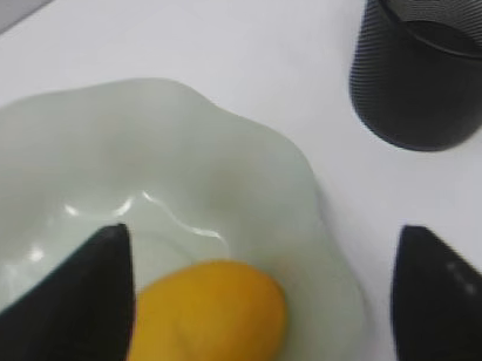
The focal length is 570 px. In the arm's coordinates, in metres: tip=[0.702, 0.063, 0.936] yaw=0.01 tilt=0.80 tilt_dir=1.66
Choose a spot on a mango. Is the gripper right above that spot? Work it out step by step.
Mango: at (206, 333)
Spot straight below the gripper: (277, 321)
Gap right in the image ≈ -0.027 m
Gap up in the image ≈ -0.006 m
Image right, in the arm's axes = (cos(yaw), sin(yaw)) = (cos(0.01), sin(0.01)) = (1.000, 0.010)
Image up, in the arm's axes = (-sin(yaw), cos(yaw)) = (-0.010, 1.000)
Move = gap right × image right + gap up × image up = -0.027 × (1.000, 0.010) + (-0.006) × (-0.010, 1.000) = (-0.027, -0.006) m
Goal = tip + move = (0.702, 0.063) + (-0.027, -0.006) = (0.675, 0.057) m
Length of the move = √((-0.027)² + (-0.006)²) = 0.028 m
Lined up (within 0.02 m)? 0.028 ≥ 0.02, so no
